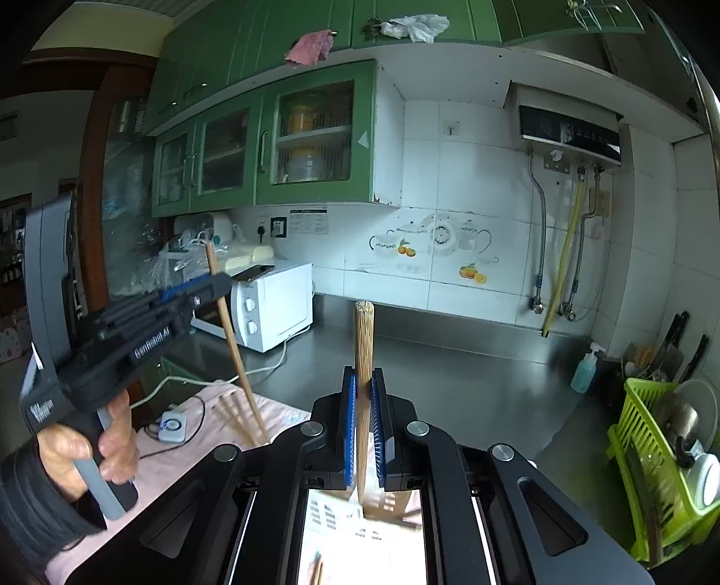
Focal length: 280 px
the spot at (317, 357) depth estimate: 874 mm
camera depth of the spot at (517, 261): 819 mm
camera-to-spot at (387, 77) distance: 592 mm
camera-nearest of the spot at (548, 245) and the spot at (193, 236): the spot at (548, 245)
front-most of the spot at (573, 330), the spot at (327, 474): the spot at (327, 474)
